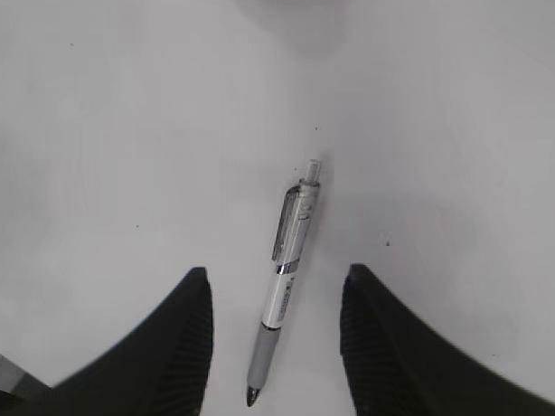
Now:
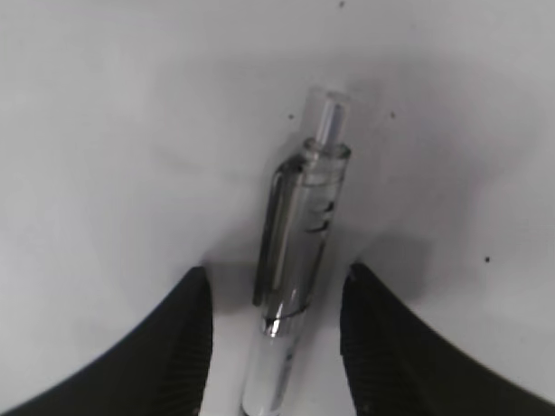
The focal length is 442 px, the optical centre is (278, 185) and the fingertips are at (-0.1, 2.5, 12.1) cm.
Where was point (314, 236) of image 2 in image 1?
[302, 221]
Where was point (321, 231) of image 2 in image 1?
[305, 219]
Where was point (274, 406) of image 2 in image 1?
[279, 318]
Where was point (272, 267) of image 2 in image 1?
[283, 237]
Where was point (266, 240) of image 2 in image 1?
[280, 224]
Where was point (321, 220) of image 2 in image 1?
[305, 213]
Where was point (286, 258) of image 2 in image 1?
[290, 232]
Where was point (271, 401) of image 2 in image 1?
[278, 314]
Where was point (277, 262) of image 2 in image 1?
[285, 235]
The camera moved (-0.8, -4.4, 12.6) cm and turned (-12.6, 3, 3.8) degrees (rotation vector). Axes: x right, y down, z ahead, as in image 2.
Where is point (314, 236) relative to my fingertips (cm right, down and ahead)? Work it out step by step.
Match in image 1: (302, 221)
Lens distortion: small
Without the rotation = (302, 221) rotated by (12.6, -3, -3.8) degrees = (278, 122)
Shift in y = 122 - 236 = -114 px
Pixels from centre = 122 - 185 = -63 px
Depth = (focal length * move down - pixels from centre * move ahead) / shift = (442 * (-4.4) - (-63) * 12.6) / (-114) = (-1944.8 - (-793.8)) / (-114) = -1151 / (-114) = 10.1 cm
Right of the camera = (x - centre x) * depth / focal length = (314 - 278) * 10.1 / 442 = 0.8 cm
Down from the camera = (y - centre y) * depth / focal length = (236 - 185) * 10.1 / 442 = 1.2 cm
From the fingertips = (right, down, depth) - fingertips = (0.8, 1.2, 10.1) - (-0.1, 2.5, 12.1) = (0.9, -1.3, -2.0) cm
Between the fingers? no
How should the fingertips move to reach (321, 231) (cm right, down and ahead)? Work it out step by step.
Match in image 1: (305, 219)
Lens distortion: small
Without the rotation = (305, 219) rotated by (12.6, -3, -3.8) degrees = (281, 120)
Shift in y = 120 - 231 = -111 px
Pixels from centre = 120 - 185 = -65 px
Depth = (focal length * move down - pixels from centre * move ahead) / shift = (442 * (-4.4) - (-65) * 12.6) / (-111) = (-1944.8 - (-819)) / (-111) = -1125.8 / (-111) = 10.1 cm
Right of the camera = (x - centre x) * depth / focal length = (321 - 278) * 10.1 / 442 = 1.0 cm
Down from the camera = (y - centre y) * depth / focal length = (231 - 185) * 10.1 / 442 = 1.1 cm
From the fingertips = (right, down, depth) - fingertips = (1.0, 1.1, 10.1) - (-0.1, 2.5, 12.1) = (1.1, -1.4, -2.0) cm
Between the fingers? no
